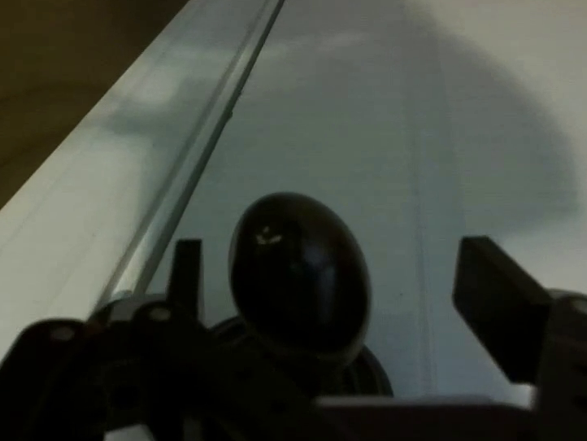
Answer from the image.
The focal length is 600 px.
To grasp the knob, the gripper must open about 4 centimeters.
